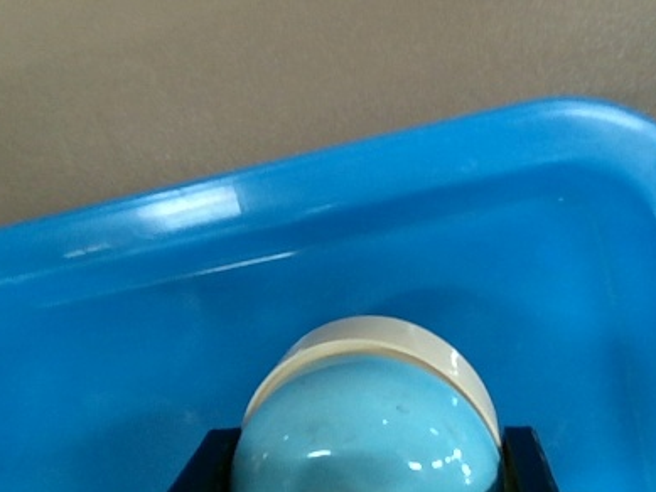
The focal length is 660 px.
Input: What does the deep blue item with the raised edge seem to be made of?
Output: Smooth, shiny plastic
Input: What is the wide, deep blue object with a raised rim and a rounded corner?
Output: It looks like a tray.
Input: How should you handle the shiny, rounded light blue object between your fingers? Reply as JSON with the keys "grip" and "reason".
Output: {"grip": "gentle but steady", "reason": "its smooth, curved surface could slip, and it may be breakable"}
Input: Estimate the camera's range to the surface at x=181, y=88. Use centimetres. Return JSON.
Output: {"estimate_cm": 18.9}
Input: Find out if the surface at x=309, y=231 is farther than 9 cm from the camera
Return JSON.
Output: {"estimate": true}
